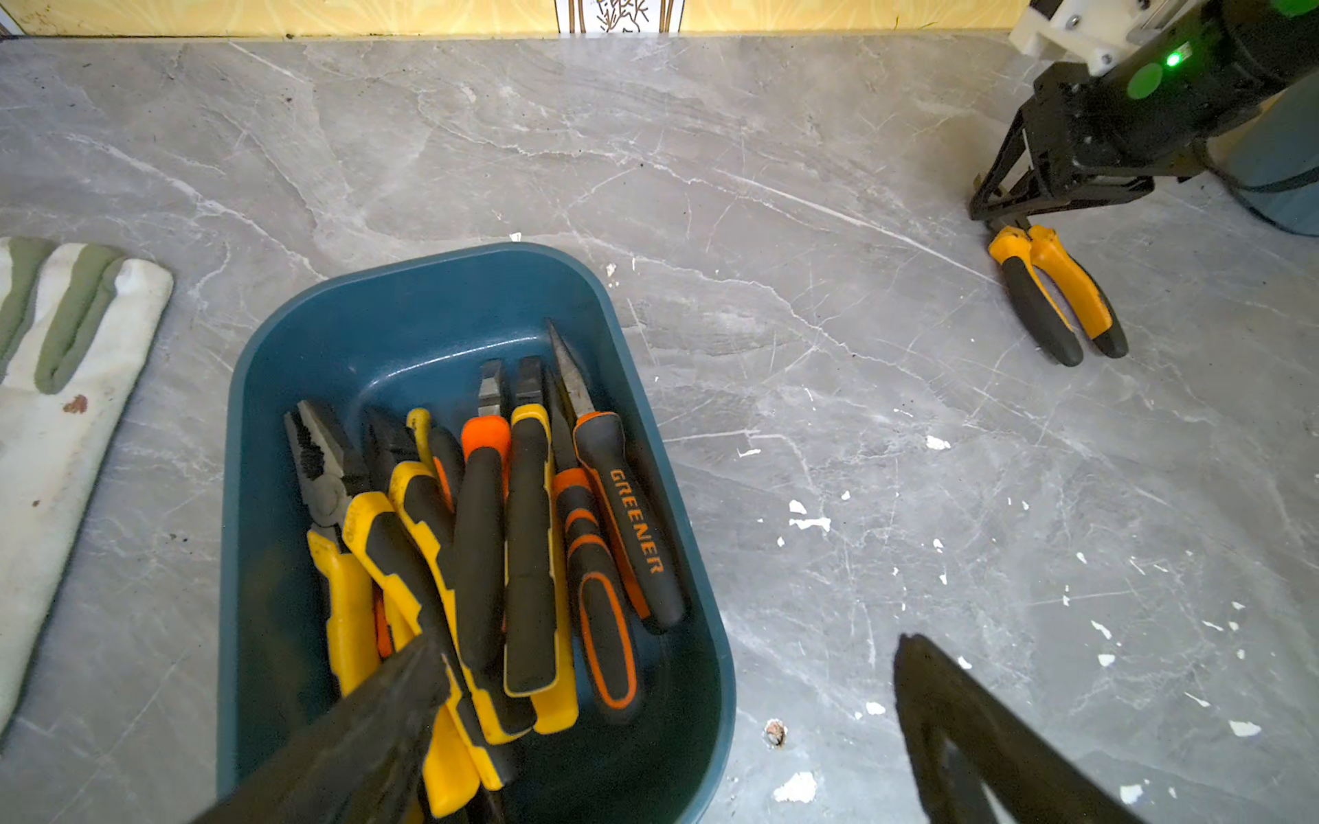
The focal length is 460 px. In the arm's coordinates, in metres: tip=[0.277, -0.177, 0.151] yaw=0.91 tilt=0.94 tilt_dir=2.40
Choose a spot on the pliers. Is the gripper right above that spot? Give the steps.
Pliers: at (1023, 247)
Going straight down, the gripper lands at: (639, 654)
Error right in the picture ~ 0.272 m
Error up in the picture ~ 0.241 m
Picture right, in the arm's axes = (cos(yaw), sin(yaw)) = (cos(0.91), sin(0.91)) = (0.614, 0.790)
Picture up, in the arm's axes = (-sin(yaw), cos(yaw)) = (-0.790, 0.614)
Move = error right * picture right + error up * picture up = 0.272 * (0.614, 0.790) + 0.241 * (-0.790, 0.614) = (-0.023, 0.363) m
New position = tip + move = (0.277, -0.177) + (-0.023, 0.363) = (0.254, 0.186) m
Length of the move = sqrt((-0.023)**2 + 0.363**2) = 0.364 m
Lined up (within 0.02 m)? 0.364 >= 0.02, so no
